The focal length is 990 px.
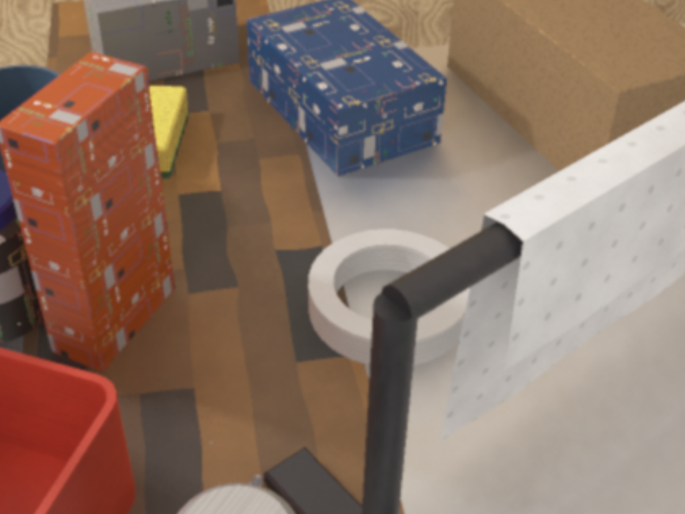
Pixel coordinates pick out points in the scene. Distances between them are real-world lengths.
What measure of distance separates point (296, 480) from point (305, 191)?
0.910 ft

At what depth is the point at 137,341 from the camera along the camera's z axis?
64.3cm

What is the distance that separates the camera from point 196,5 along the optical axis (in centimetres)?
85.4

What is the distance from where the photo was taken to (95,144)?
53.8 cm

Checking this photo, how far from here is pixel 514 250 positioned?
0.417m

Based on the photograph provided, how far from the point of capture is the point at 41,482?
0.556 m

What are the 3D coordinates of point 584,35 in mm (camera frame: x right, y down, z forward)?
(184, -169, 755)

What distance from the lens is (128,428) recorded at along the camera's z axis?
0.589 meters

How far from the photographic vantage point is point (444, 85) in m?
0.778

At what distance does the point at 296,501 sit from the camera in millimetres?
540

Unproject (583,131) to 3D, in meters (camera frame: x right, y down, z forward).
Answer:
(0.180, -0.094, 0.747)

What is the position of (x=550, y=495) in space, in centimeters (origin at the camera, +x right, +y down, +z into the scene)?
(11.7, 13.4, 56.2)

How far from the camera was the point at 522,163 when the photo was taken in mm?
798
